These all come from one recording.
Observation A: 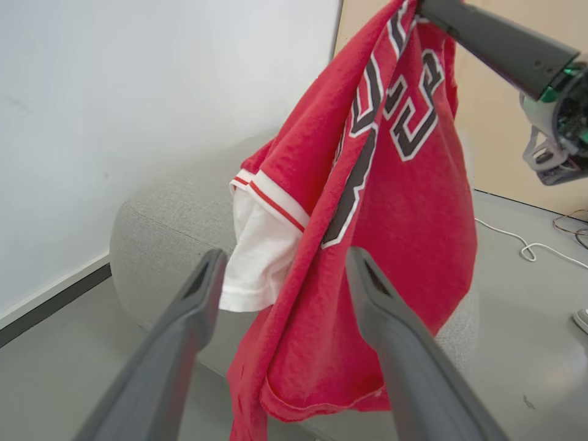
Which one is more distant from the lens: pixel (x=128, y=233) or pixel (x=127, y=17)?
pixel (x=127, y=17)
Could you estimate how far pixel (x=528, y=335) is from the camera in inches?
approx. 30.6 inches
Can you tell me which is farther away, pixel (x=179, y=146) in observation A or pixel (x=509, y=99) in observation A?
pixel (x=509, y=99) in observation A
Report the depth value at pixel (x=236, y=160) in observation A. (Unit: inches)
approx. 22.0 inches
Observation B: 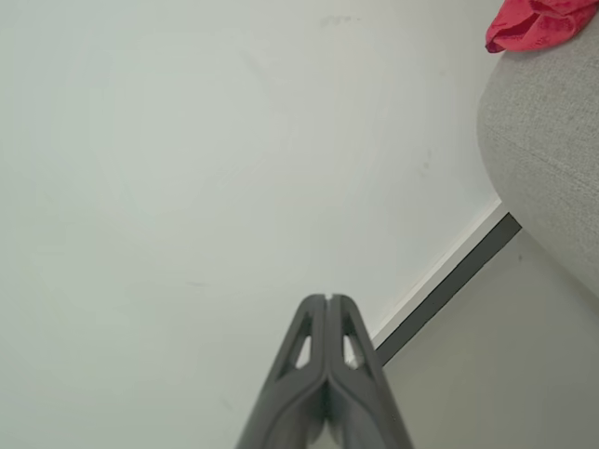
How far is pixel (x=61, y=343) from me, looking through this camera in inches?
approx. 30.0 inches
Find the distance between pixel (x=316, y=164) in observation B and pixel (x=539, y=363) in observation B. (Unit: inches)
approx. 16.3 inches
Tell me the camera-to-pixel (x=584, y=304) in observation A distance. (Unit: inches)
approx. 35.1 inches
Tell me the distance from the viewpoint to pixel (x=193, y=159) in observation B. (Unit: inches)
approx. 25.7 inches
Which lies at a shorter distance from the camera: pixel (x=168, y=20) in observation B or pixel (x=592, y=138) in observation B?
pixel (x=592, y=138) in observation B
